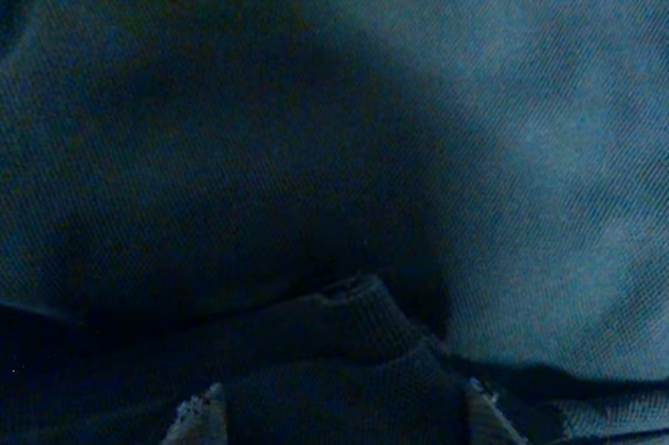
From the tips of the fingers, how far forward along the approach axis is the fabric at pixel (180, 147), in centimetres?
Answer:
2.4
What is the up/down distance the TCP must travel in the tool frame to align with the fabric at pixel (180, 147), in centimetres? Positive means down.
Answer:
-4.7
In this picture, the fabric at pixel (180, 147) is left of the gripper or right?
Answer:
left
